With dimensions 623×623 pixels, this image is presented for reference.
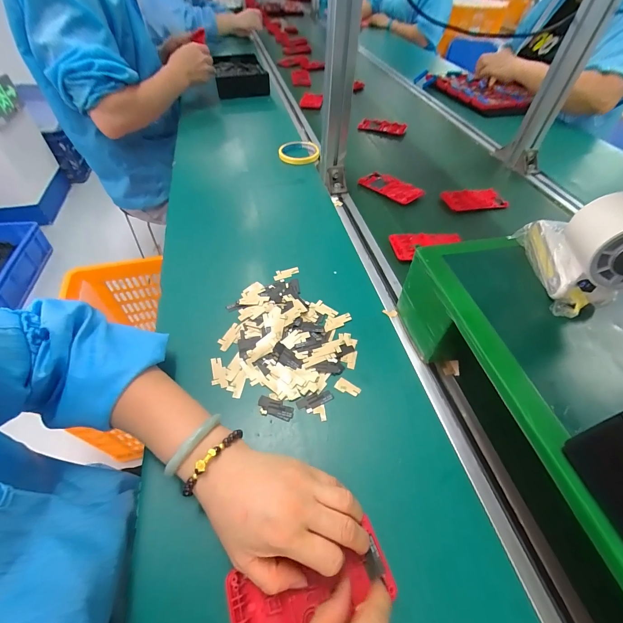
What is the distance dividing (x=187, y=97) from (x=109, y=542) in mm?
1070

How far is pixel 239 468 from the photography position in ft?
0.821

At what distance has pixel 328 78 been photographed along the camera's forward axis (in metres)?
0.494

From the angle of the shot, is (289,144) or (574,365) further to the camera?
(289,144)

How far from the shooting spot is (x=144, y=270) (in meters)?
0.972

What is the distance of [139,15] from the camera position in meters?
0.783

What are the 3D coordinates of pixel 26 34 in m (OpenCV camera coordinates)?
(-0.585, -0.569, 0.634)

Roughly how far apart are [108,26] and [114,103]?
0.148 m

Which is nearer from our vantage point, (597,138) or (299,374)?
(299,374)

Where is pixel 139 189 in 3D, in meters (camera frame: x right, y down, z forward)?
(-0.508, -0.362, 0.916)

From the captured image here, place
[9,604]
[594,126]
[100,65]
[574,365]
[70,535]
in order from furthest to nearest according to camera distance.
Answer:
[594,126], [100,65], [574,365], [70,535], [9,604]

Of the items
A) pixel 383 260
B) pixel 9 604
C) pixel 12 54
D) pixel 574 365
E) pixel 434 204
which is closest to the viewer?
pixel 9 604

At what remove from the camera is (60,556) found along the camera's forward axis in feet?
0.674

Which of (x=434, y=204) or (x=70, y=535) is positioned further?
(x=434, y=204)

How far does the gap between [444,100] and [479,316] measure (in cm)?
108.0

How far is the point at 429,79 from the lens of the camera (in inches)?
39.90

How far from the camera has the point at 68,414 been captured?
0.935 ft

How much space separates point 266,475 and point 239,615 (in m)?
0.095

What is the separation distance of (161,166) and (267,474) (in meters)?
0.902

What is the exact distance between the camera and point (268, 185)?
0.750m

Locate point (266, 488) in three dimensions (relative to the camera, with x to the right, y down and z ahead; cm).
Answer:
(-3.5, 13.6, 23.7)

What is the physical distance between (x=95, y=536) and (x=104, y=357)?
143mm

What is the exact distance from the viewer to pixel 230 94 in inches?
37.40
